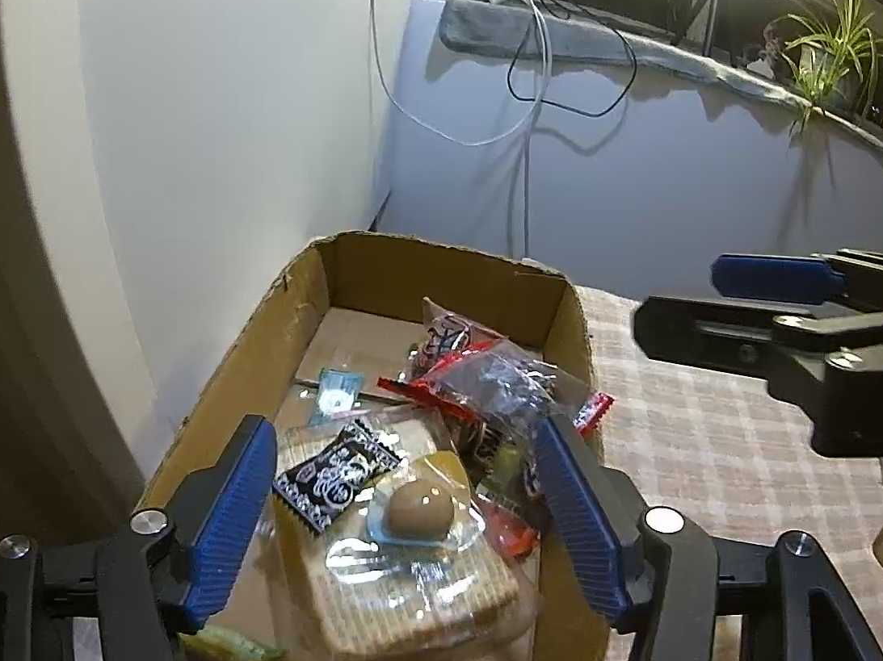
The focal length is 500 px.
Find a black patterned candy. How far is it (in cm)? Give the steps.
Pixel: (336, 473)
Opposite edges: (318, 452), (357, 496)
Apparent size = √((357 − 318)² + (496 − 452)²) = 59 px
Actual size ≈ 2.3 cm
Distance from the camera = focal length × actual size ÷ apparent size = 500 × 2.3 ÷ 59 = 19.5 cm
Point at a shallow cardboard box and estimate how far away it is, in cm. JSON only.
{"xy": [566, 315], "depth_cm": 29.7}
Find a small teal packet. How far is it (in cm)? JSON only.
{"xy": [336, 392], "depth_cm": 27.9}
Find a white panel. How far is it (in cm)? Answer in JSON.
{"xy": [223, 81], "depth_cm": 24.3}
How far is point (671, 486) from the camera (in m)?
0.25
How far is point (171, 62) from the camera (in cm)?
19.1
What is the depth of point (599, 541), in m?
0.07
